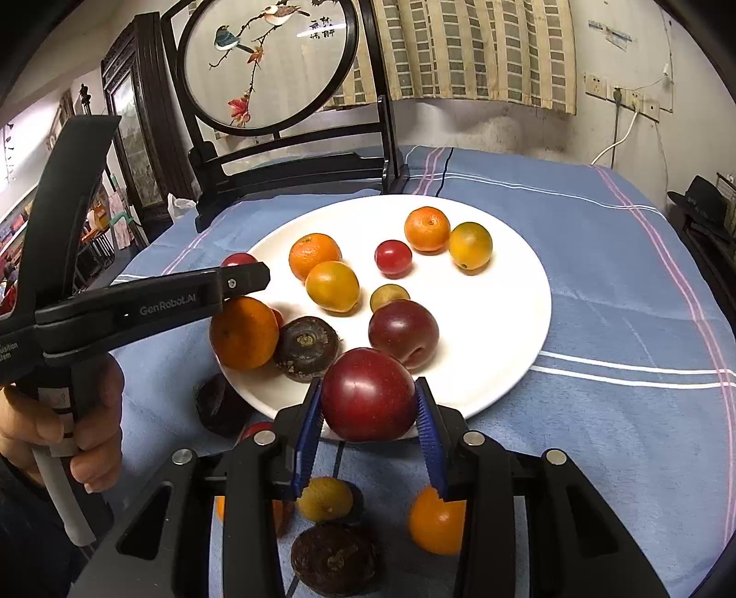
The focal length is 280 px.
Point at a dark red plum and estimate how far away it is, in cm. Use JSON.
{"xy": [368, 394], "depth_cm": 9.6}
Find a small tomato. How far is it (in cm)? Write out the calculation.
Pixel: (392, 259)
Endpoints: (374, 259), (412, 259)
Span in the image = 412 - 374 = 38 px
True span: about 3.1 cm
Distance = focal length * true span / span in the image = 280 * 3.1 / 38 = 22.8 cm
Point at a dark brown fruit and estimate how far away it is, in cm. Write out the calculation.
Pixel: (306, 347)
Endpoints: (284, 374), (325, 322)
Span in the image = sqrt((325 - 284)^2 + (374 - 322)^2) = 66 px
True span: about 4.2 cm
Distance = focal length * true span / span in the image = 280 * 4.2 / 66 = 17.8 cm
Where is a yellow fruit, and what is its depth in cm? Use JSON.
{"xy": [324, 499], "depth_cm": 11.2}
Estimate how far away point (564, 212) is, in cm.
29.0
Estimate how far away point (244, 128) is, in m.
0.339
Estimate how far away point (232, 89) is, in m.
0.290
